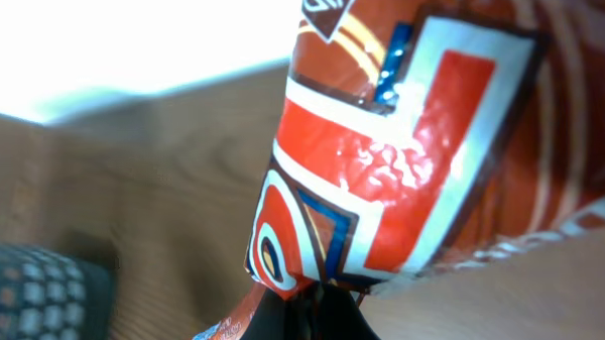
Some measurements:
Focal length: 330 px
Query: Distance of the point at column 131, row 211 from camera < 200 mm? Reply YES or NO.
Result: NO.
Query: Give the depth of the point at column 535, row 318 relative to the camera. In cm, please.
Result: I'd say 20.3 cm.
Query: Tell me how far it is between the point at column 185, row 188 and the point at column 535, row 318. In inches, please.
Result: My estimate is 14.6 in.
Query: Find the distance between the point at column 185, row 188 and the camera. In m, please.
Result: Close to 0.415 m.
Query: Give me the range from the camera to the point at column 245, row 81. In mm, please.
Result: It's 390 mm away.
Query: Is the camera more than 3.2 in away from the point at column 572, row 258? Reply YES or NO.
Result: YES.
